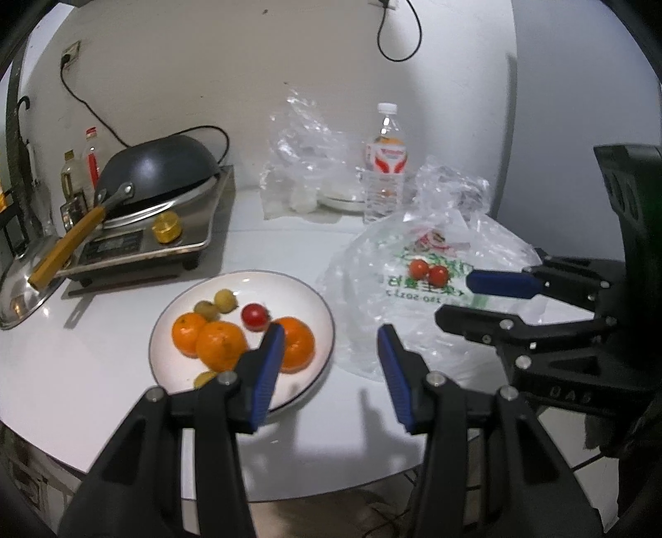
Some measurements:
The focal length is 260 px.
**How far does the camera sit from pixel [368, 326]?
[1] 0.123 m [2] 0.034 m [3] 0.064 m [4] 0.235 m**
[4] 0.235 m

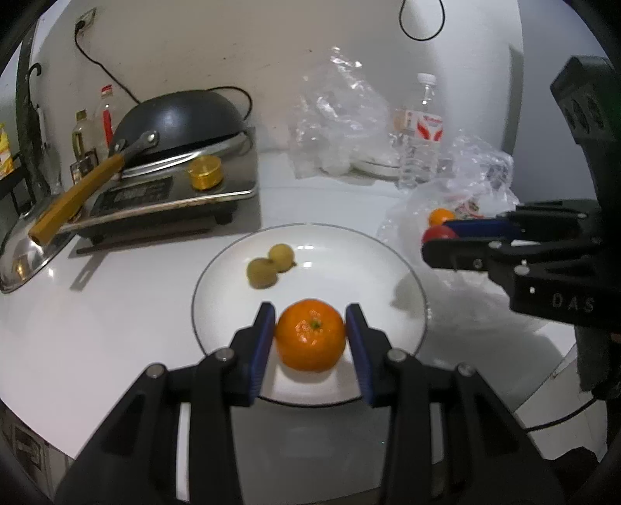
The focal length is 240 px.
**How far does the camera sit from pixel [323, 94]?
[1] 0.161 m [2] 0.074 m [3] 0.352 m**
[3] 0.352 m

